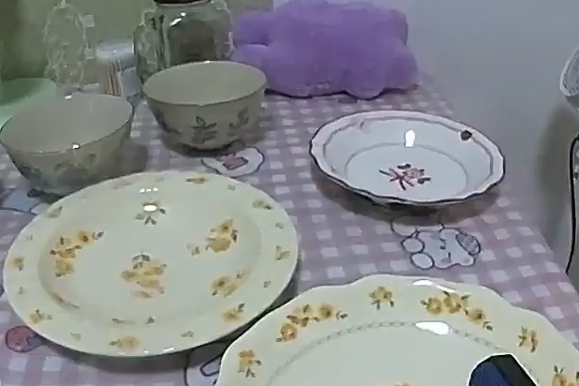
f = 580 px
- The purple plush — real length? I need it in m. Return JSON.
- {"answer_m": 0.216}
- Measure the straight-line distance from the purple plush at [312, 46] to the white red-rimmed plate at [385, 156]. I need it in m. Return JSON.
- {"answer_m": 0.194}
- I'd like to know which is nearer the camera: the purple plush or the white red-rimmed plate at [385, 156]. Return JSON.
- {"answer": "white red-rimmed plate"}
